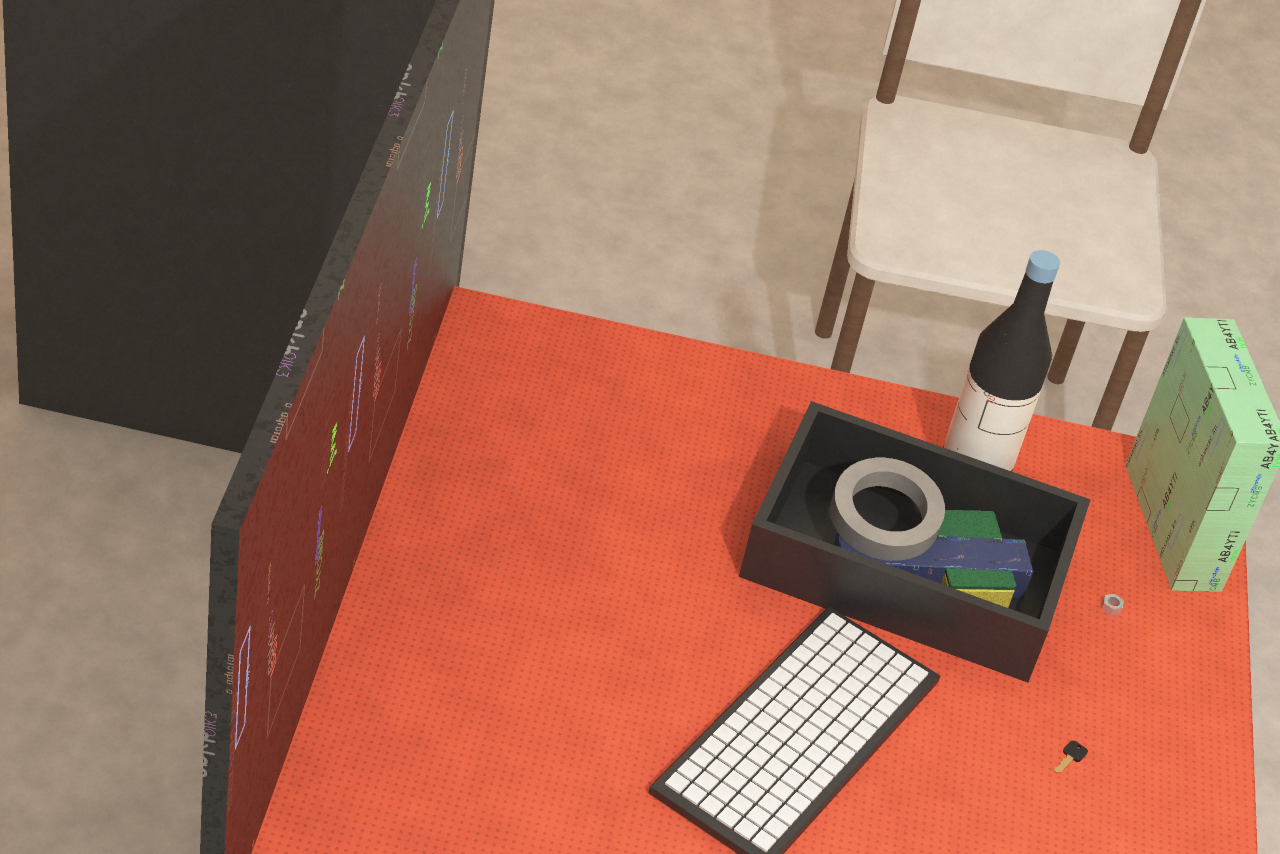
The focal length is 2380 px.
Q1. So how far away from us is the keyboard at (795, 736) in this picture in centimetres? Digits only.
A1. 219

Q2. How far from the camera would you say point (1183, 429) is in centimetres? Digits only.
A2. 241

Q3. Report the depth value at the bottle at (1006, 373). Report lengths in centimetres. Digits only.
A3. 236

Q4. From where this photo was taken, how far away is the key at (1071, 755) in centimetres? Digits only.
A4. 224

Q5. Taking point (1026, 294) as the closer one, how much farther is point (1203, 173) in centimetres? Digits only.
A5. 198

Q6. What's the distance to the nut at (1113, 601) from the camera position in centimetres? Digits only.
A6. 240

